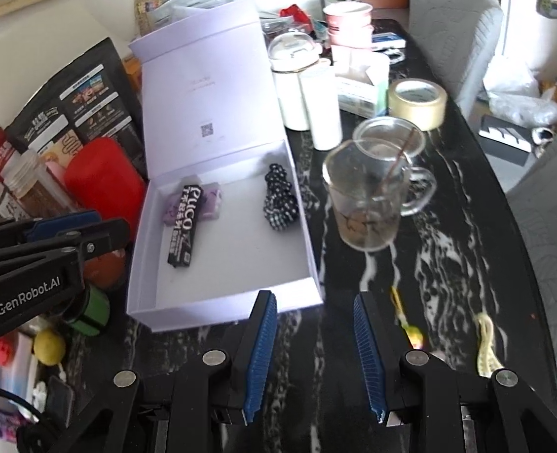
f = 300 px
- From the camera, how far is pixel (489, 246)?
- 0.308 meters
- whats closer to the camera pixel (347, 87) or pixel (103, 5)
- Pixel (347, 87)
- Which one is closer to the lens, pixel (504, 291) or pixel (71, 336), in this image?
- Pixel (504, 291)
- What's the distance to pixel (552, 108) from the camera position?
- 1.082 meters
